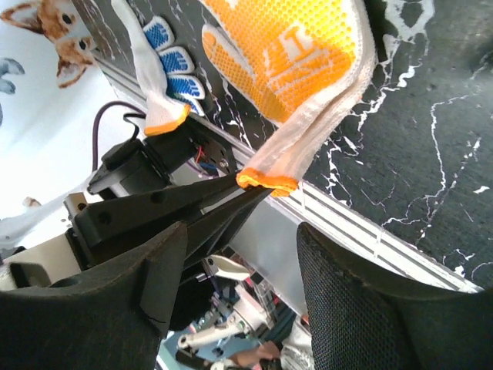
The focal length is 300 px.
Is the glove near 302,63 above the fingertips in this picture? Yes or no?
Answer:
Yes
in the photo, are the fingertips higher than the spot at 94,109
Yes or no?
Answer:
No
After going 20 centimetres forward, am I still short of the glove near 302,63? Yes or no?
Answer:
No
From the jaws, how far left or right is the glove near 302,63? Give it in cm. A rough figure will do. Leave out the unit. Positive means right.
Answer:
+4
